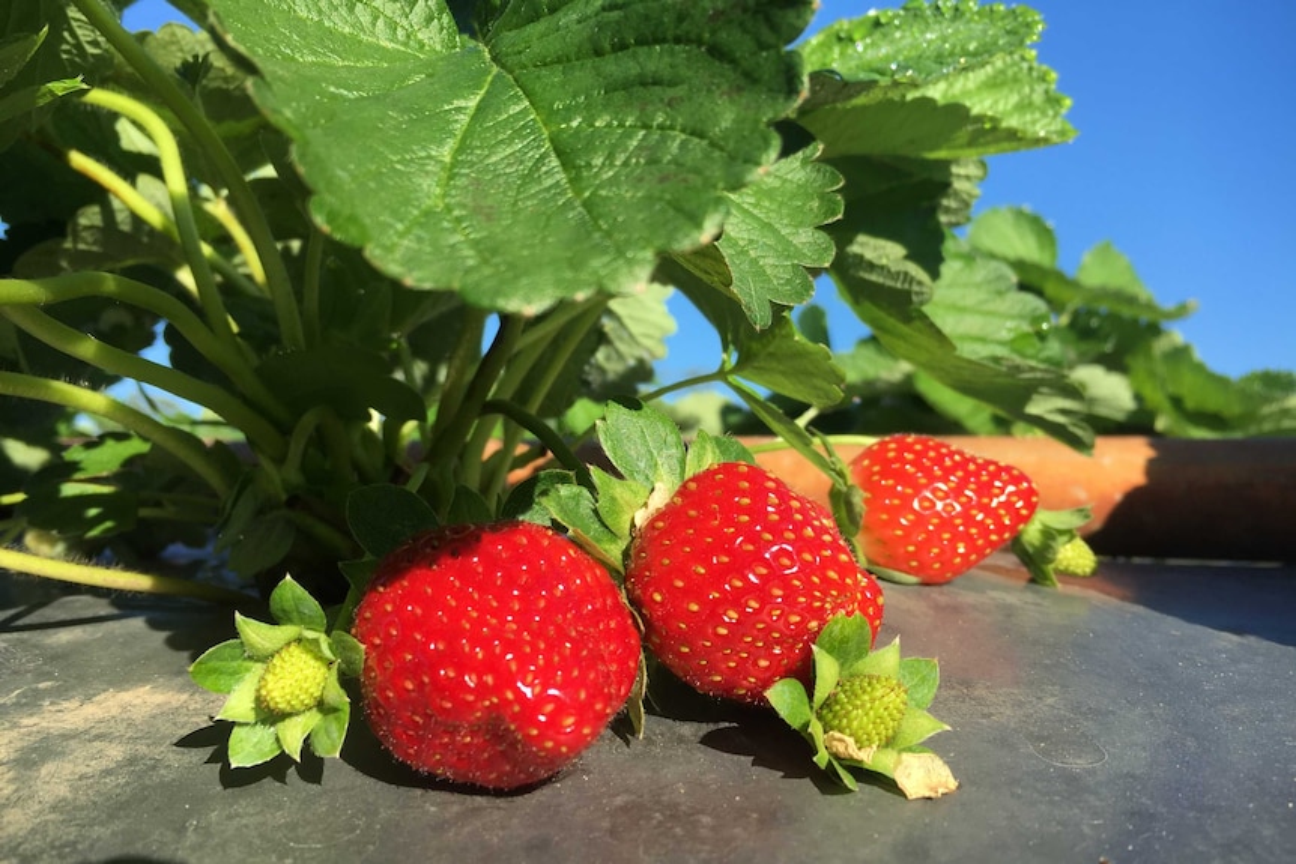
the strawberry calyx @ x=884, y=690 depth from viewpoint = 8 inches
lens-to-ripe red strawberry @ x=493, y=654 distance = 7 inches
